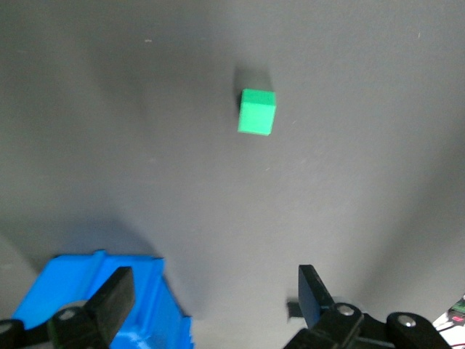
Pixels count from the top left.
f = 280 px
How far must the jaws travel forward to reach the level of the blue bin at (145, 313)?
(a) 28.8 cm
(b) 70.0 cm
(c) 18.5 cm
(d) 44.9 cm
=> a
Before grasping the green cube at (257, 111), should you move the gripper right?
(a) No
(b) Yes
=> b
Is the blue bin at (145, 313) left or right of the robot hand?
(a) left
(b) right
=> a
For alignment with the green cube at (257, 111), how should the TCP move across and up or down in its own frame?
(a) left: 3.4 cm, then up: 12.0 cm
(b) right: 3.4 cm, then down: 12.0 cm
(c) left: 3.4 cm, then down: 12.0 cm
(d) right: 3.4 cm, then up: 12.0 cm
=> d
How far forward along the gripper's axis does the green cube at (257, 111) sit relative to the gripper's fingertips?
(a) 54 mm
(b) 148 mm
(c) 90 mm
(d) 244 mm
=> b
